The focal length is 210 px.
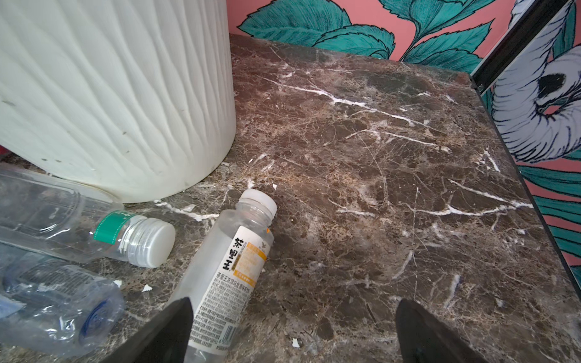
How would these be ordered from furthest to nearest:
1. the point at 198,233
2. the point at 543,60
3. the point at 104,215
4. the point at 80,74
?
the point at 543,60, the point at 198,233, the point at 104,215, the point at 80,74

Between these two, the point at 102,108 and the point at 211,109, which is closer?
the point at 102,108

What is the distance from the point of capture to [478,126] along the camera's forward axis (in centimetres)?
36.3

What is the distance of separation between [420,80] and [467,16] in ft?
0.45

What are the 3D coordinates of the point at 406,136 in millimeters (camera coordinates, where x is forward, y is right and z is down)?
(336, 185, -66)

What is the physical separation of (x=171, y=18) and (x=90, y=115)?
80mm

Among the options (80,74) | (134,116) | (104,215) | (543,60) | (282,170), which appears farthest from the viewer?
(543,60)

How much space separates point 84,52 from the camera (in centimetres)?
11.9

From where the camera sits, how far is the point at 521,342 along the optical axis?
0.662ft

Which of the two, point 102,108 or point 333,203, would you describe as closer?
point 102,108

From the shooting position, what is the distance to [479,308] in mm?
215

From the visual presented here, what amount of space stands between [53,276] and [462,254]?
39.2 centimetres

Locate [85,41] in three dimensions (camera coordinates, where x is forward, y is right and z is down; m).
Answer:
(0.116, -0.108, -0.069)

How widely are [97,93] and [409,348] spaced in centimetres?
20.8

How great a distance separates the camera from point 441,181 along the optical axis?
297 millimetres

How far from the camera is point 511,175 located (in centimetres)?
31.4

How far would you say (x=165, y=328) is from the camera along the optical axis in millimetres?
74

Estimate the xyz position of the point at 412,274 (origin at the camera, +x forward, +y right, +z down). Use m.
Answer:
(0.228, 0.135, 0.096)

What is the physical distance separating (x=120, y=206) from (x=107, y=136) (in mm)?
75

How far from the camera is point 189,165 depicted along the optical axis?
22.8 cm

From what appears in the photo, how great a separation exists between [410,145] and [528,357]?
0.25 metres

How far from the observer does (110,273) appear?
0.20 m

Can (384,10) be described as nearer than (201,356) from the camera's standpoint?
No
